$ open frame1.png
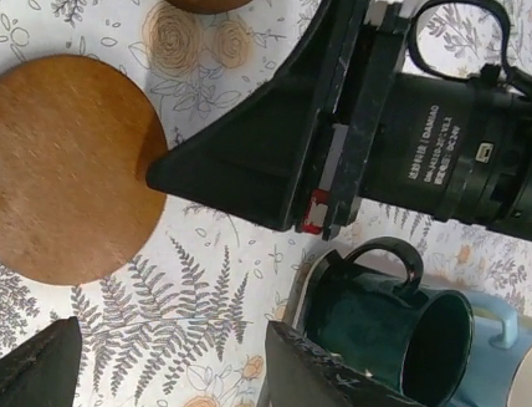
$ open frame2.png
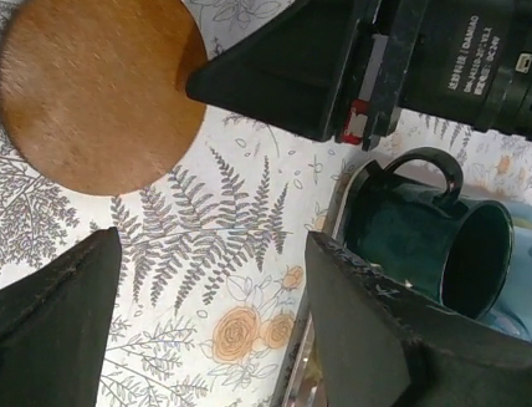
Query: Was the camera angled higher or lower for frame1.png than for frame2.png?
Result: Higher.
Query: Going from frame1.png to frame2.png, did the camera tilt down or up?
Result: Down.
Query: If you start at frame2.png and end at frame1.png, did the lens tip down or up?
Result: Up.
